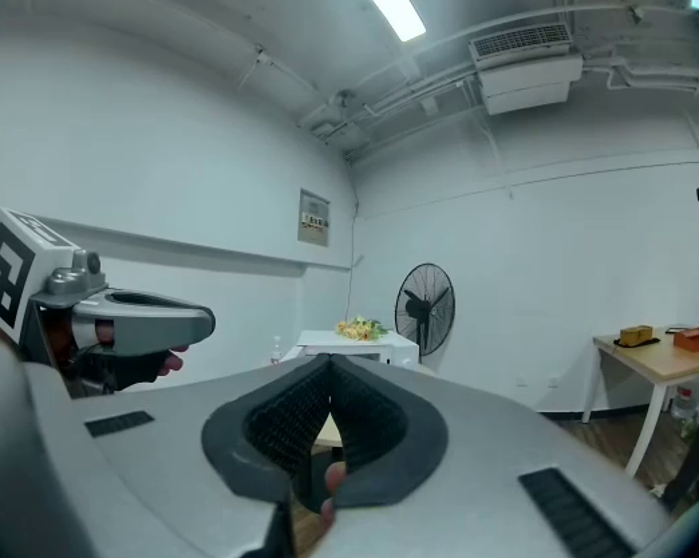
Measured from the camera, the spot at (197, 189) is 3 feet away.
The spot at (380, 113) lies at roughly 6 feet from the camera.
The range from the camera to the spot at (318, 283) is 7 feet.
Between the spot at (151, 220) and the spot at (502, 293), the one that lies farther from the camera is the spot at (502, 293).
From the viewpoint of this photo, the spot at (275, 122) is 5 feet away.
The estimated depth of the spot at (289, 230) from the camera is 6 feet.
